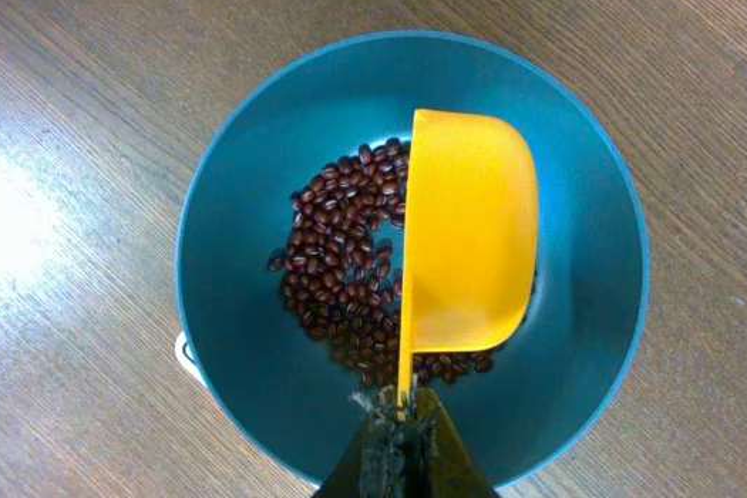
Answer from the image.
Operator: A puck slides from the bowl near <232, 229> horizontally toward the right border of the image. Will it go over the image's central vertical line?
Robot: Yes.
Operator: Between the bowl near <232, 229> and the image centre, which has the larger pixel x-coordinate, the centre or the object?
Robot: The centre.
